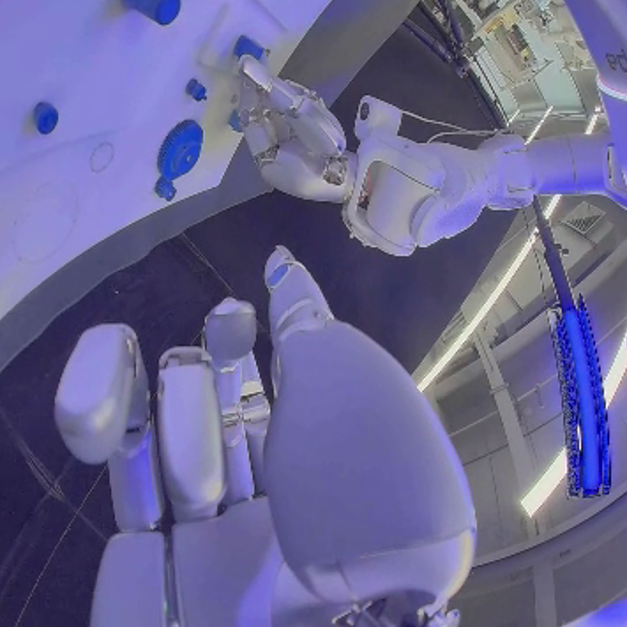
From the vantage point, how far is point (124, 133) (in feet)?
0.469

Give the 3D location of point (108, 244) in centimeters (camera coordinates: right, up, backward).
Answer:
(-23.5, 7.3, -21.2)

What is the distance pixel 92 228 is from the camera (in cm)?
16.9

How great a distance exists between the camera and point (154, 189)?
23.6 cm

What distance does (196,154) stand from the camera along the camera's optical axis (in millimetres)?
238

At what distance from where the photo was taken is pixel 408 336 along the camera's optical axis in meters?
1.265

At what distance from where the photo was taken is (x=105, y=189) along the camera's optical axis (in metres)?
0.159

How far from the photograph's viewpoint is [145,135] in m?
0.168

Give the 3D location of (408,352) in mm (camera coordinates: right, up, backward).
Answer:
(541, -166, -1285)

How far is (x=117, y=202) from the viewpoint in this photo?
0.186 metres

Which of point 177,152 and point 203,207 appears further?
point 203,207

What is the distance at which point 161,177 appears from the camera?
0.229 m

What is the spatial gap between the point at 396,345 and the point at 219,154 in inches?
45.83

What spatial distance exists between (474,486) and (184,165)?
326.9cm

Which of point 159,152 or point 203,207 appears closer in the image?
point 159,152

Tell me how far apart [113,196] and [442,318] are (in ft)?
4.716

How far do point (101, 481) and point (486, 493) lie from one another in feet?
10.767

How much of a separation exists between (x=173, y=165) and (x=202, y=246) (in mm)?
916

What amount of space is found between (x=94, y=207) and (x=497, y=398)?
9.568 ft

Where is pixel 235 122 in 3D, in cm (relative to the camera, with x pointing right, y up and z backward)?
(-9.8, 20.8, -27.6)
